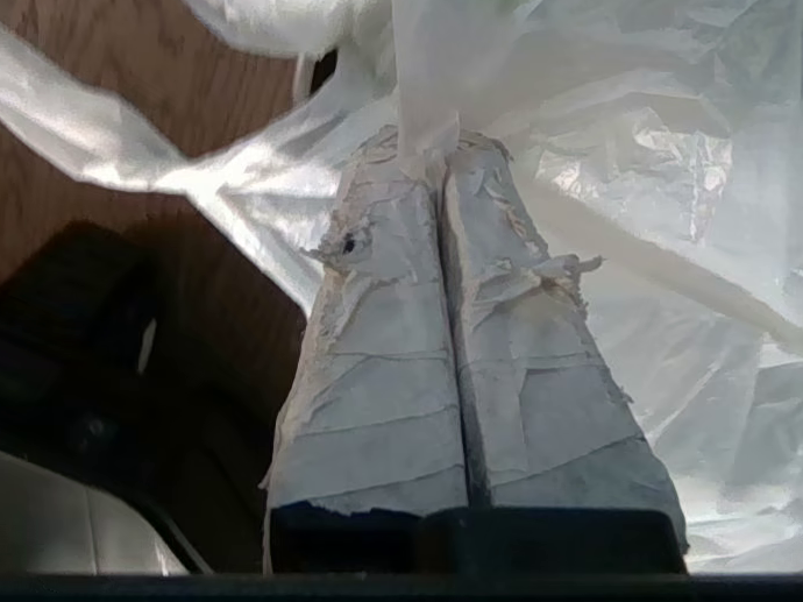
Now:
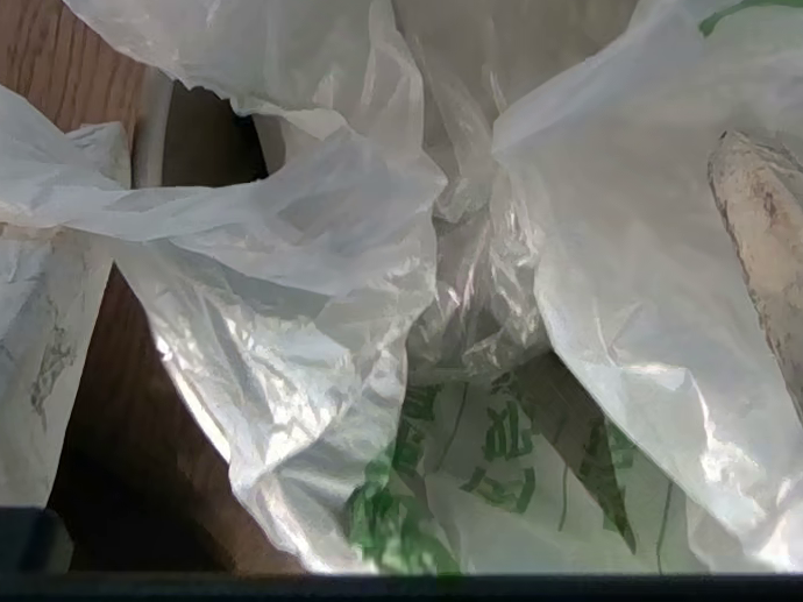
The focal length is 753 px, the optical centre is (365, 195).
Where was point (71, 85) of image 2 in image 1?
[245, 84]
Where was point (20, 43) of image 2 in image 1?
[206, 48]
